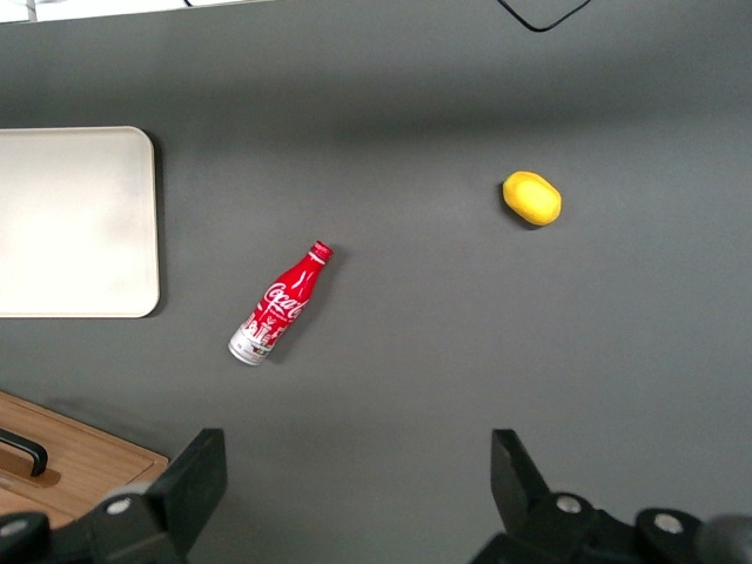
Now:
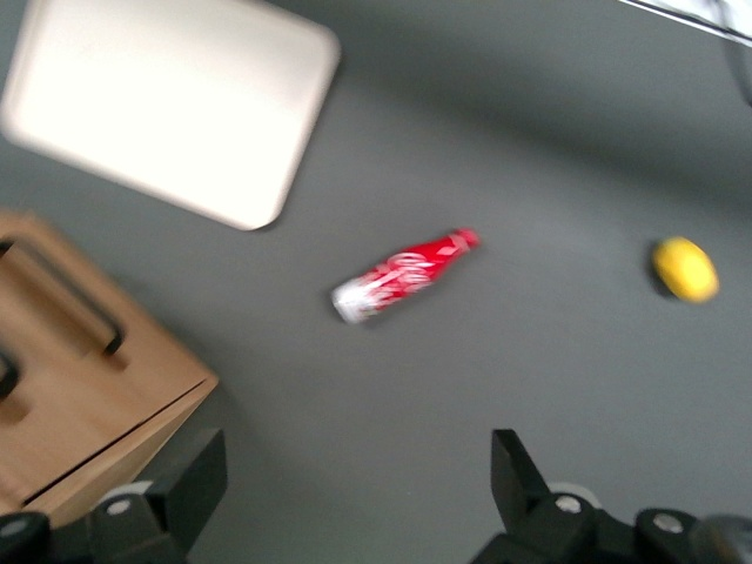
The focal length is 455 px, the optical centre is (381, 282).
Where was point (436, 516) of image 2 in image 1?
[411, 512]
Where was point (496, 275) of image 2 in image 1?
[369, 271]
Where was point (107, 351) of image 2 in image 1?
[34, 473]
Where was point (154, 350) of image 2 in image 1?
[94, 455]
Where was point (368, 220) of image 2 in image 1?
[237, 268]
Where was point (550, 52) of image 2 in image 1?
[332, 59]
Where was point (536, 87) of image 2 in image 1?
[332, 94]
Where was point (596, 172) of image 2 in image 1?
[417, 143]
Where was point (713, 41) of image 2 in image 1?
out of view
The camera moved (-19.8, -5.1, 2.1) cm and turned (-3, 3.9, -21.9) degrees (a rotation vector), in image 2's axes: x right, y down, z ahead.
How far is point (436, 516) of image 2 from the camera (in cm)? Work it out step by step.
In image 1: (411, 512)
Lens distortion: small
Without the rotation = (411, 512) rotated by (3, -3.9, 21.9) degrees = (299, 473)
Shift in x = 299 - 436 = -137 px
Pixels from centre = 299 - 381 = -82 px
Depth = (focal length × move right - pixels from centre × move ahead) / shift = (455 × (-19.8) - (-82) × 2.1) / (-137) = (-9009 - (-172.2)) / (-137) = -8836.8 / (-137) = 64.5 cm
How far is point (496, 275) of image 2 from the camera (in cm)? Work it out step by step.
In image 1: (369, 271)
Lens distortion: small
Without the rotation = (369, 271) rotated by (3, -3.9, 21.9) degrees = (348, 238)
Shift in x = 348 - 496 = -148 px
Pixels from centre = 348 - 381 = -33 px
Depth = (focal length × move right - pixels from centre × move ahead) / shift = (455 × (-19.8) - (-33) × 2.1) / (-148) = (-9009 - (-69.3)) / (-148) = -8939.7 / (-148) = 60.4 cm
